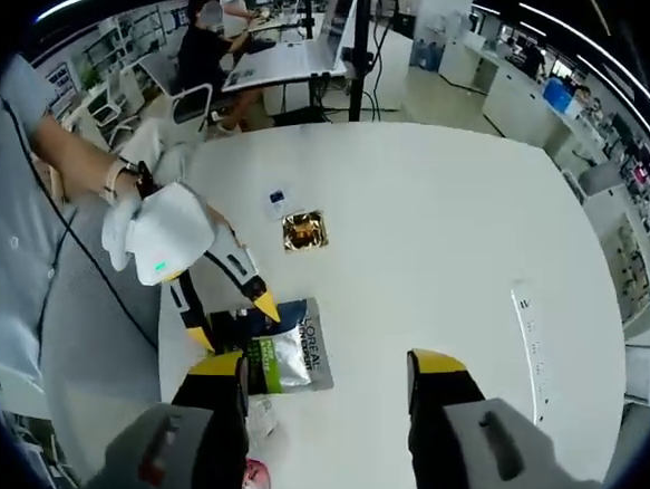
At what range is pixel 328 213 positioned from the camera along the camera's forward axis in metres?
0.373

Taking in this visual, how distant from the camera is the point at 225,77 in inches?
46.09

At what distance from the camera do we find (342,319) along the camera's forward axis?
291mm

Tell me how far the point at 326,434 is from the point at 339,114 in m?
2.139

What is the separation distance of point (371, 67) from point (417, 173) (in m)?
0.375

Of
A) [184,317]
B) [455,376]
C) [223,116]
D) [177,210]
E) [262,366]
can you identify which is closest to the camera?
[455,376]

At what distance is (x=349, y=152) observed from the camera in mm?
448

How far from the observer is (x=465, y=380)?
0.073m

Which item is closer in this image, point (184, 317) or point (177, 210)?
point (177, 210)

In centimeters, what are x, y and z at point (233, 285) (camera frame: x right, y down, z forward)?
(-13.0, 5.7, 31.3)

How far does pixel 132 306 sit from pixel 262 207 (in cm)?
27.4

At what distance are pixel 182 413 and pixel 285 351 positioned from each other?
227 mm

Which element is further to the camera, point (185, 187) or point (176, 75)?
point (176, 75)

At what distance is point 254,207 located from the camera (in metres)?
0.380

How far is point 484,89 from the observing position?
92.11 inches

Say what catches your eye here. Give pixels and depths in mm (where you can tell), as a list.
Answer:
- gold sachet [303, 230]: 357 mm
- sachets [292, 356]: 264 mm
- small white packet [275, 200]: 386 mm
- white strip [529, 339]
- white table [420, 228]: 361 mm

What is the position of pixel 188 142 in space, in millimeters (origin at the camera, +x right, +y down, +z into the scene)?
(-609, -460, 853)

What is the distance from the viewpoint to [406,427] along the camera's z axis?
8.54 inches
